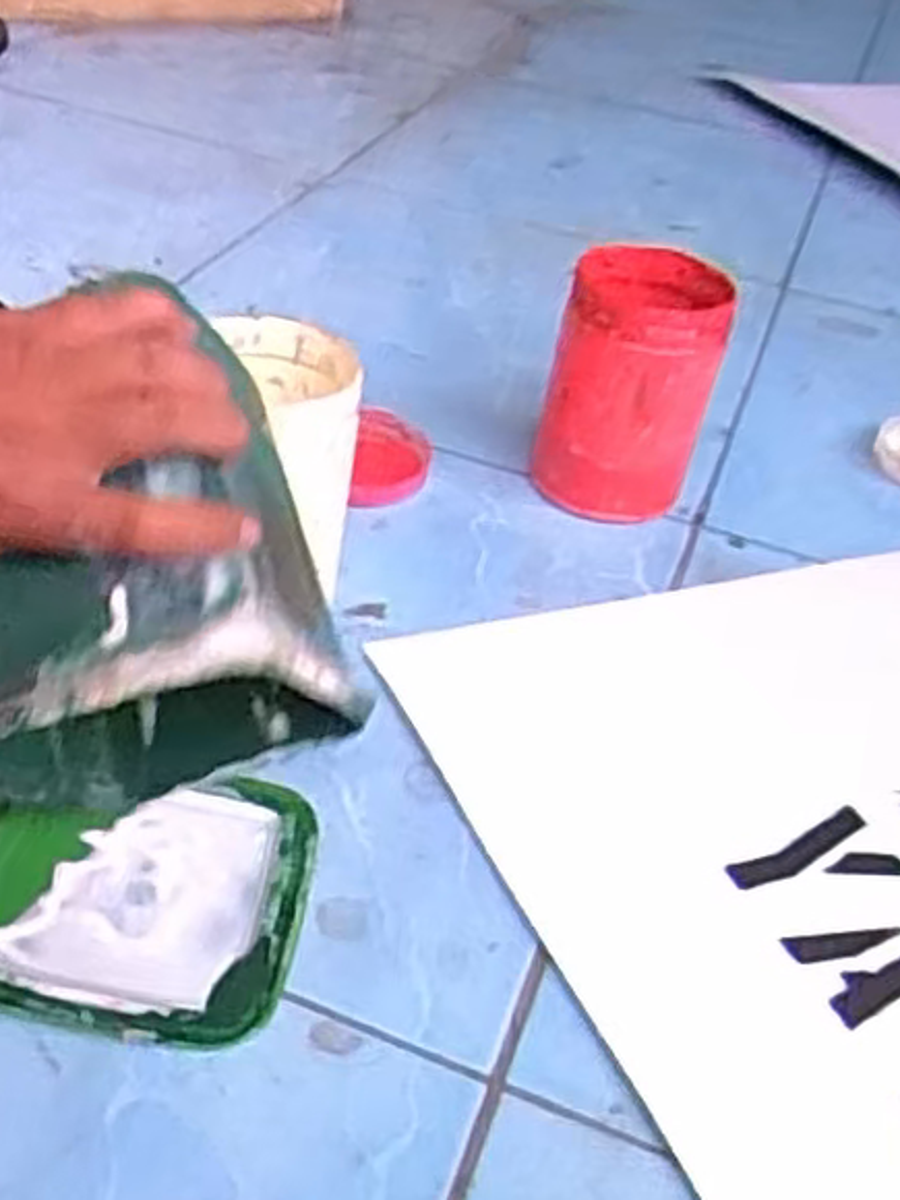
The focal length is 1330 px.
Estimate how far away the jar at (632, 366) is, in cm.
76.4
